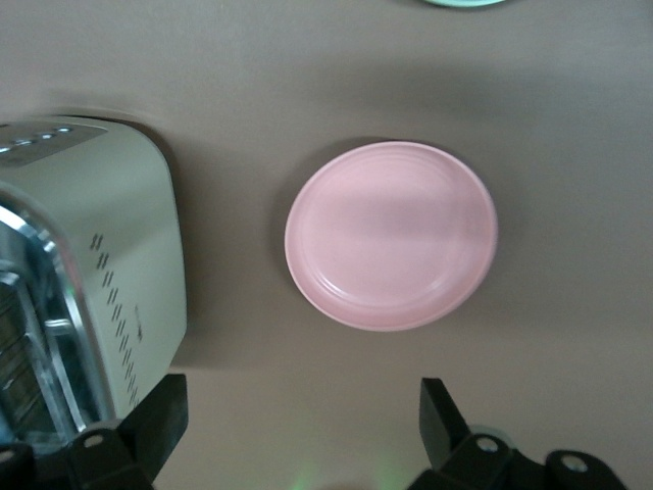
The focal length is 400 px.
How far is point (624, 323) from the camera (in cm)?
44.2
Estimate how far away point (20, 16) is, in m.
0.312
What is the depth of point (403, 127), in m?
0.349
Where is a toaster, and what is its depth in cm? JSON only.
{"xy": [83, 296], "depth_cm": 22.7}
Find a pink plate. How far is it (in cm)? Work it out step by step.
Position in the image: (392, 234)
Edges: (285, 236), (497, 236)
Size in the image = 497 - 285 = 212 px
Physical size ≈ 20.2 cm
Depth = focal length × physical size / size in the image = 400 × 20.2 / 212 = 38.1 cm
